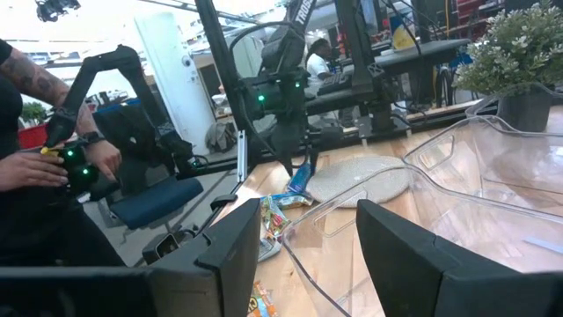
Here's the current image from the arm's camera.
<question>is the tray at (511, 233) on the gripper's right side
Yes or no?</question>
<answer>yes</answer>
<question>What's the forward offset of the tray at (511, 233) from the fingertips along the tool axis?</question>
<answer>roughly 160 millimeters</answer>
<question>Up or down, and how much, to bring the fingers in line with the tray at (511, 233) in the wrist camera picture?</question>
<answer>down 124 millimeters</answer>
